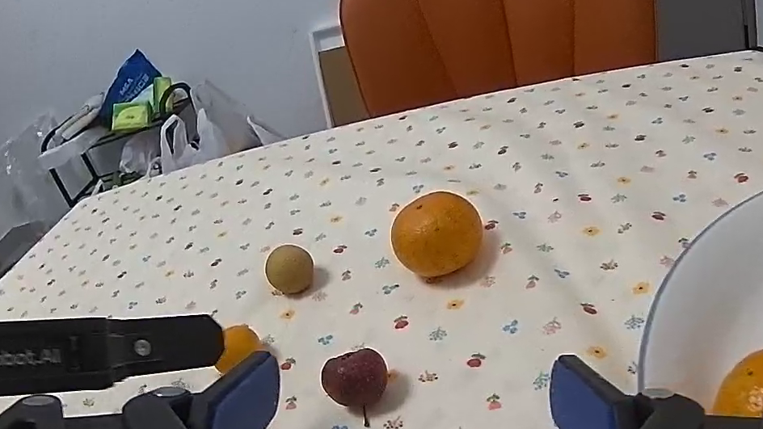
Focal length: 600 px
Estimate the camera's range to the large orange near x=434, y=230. 28.3 cm
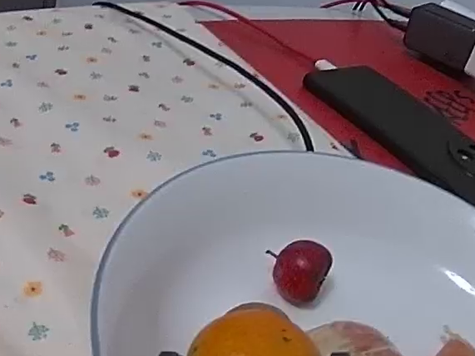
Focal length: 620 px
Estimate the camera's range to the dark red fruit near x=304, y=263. 24.5 cm
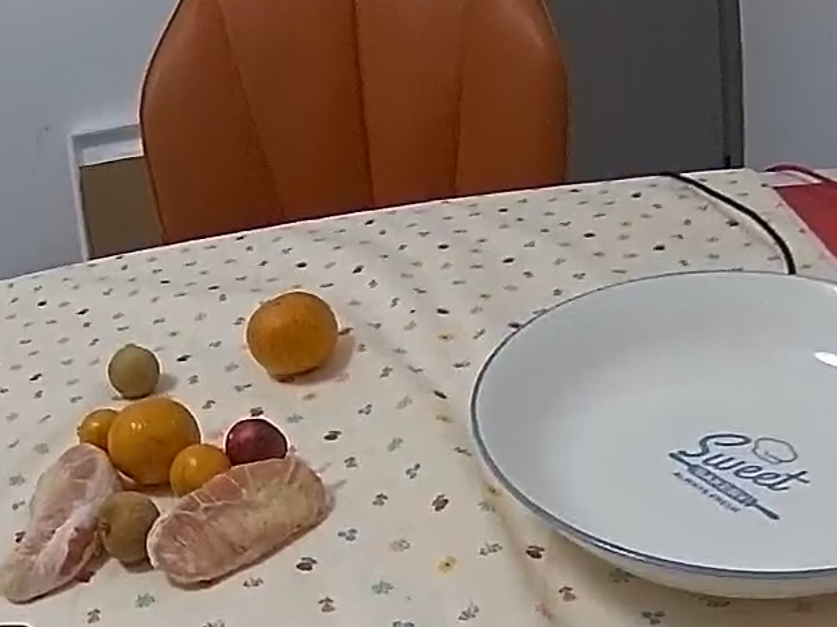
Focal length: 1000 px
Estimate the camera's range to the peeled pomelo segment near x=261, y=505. 38.8 cm
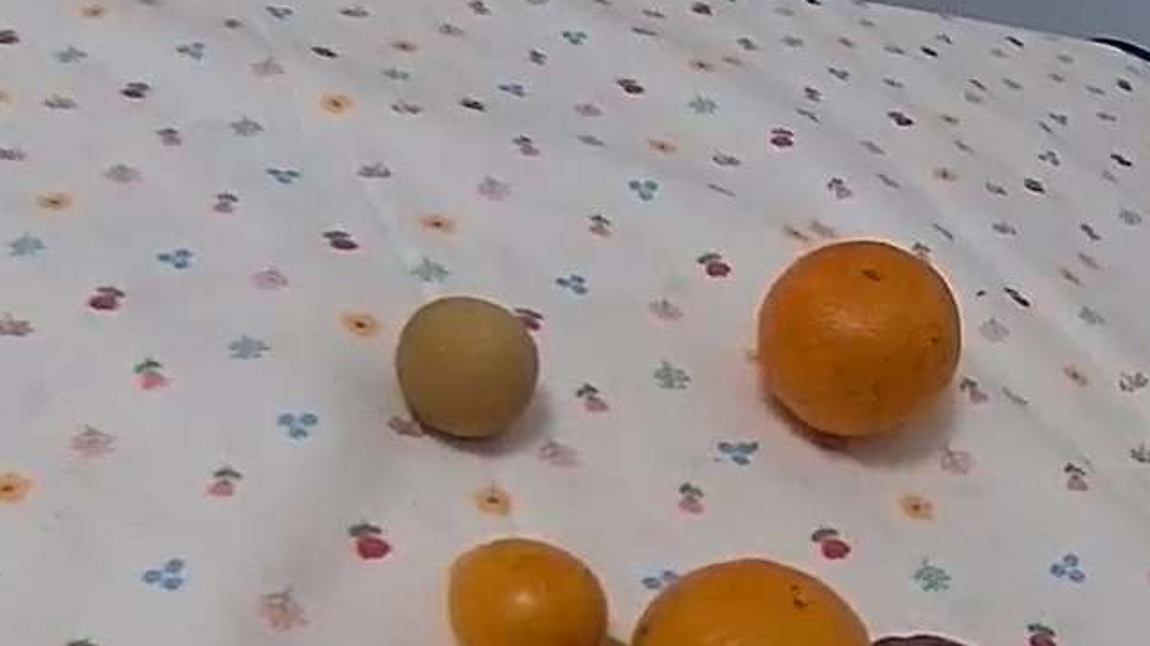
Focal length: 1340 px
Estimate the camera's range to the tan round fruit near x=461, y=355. 24.8 cm
